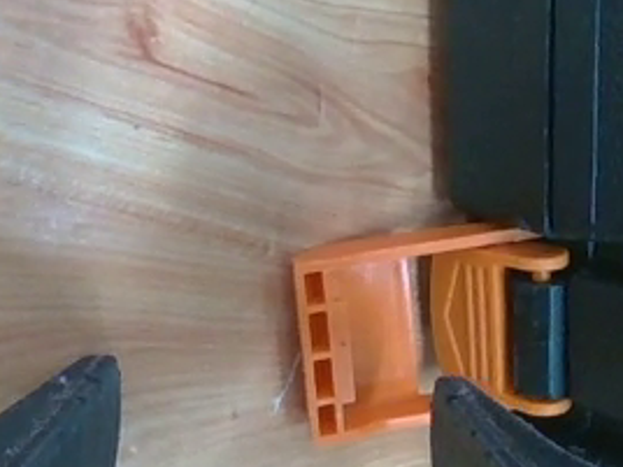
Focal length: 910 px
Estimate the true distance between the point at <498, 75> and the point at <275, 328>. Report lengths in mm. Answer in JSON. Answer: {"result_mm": 60}
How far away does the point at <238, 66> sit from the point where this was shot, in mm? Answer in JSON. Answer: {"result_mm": 156}
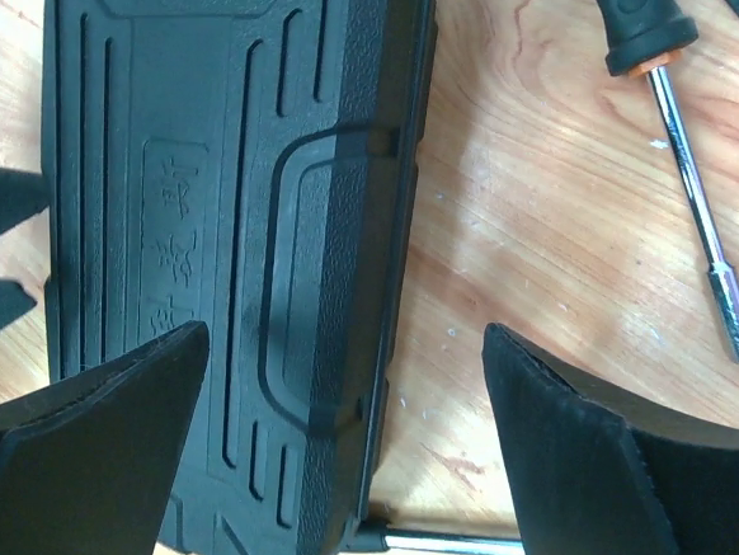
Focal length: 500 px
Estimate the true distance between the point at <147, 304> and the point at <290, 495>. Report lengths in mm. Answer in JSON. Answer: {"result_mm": 85}
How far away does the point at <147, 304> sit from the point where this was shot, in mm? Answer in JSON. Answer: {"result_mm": 179}
